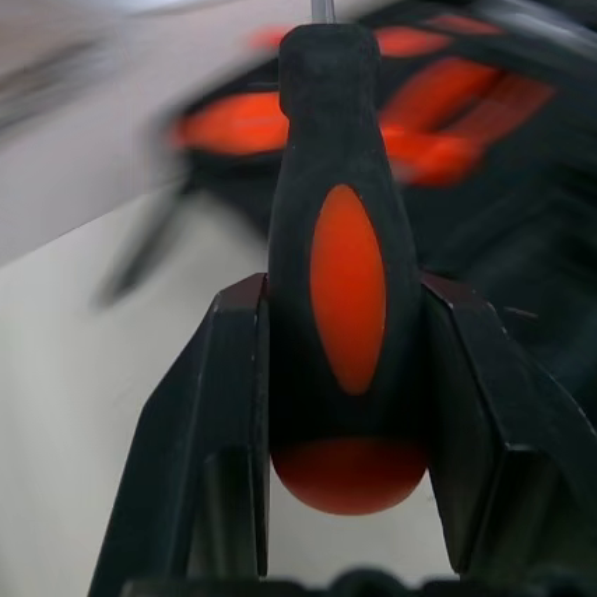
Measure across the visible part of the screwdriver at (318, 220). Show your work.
Real size ~ 2.1 cm
Edge pixels: (271, 222), (405, 217)
Size in the image = sqrt((405 - 271)**2 + (222 - 217)**2) = 134 px
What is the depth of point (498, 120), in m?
0.246
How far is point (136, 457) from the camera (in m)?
0.062
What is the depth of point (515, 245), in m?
0.197
